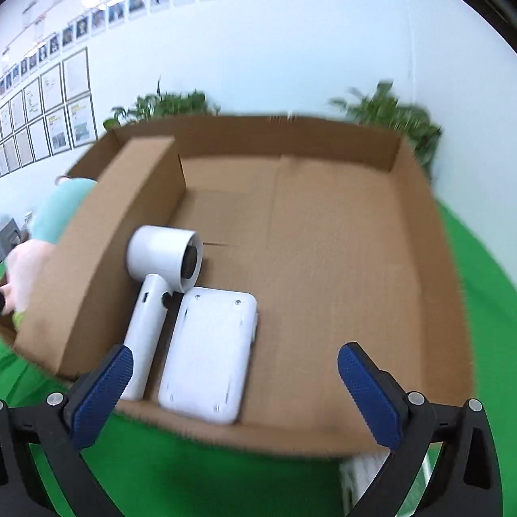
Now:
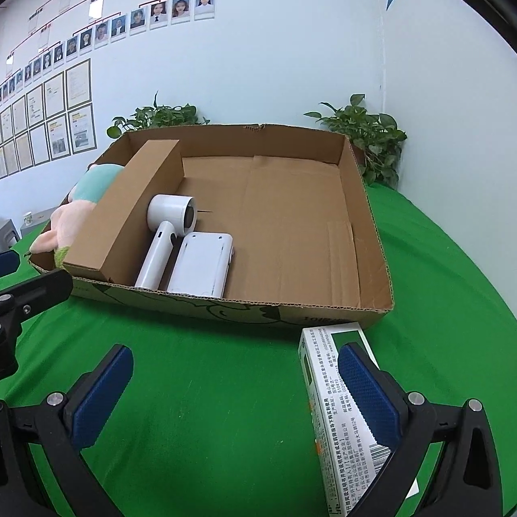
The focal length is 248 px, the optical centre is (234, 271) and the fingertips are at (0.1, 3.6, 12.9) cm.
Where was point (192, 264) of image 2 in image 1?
[195, 349]
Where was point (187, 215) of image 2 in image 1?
[187, 260]
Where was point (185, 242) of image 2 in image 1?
[184, 306]
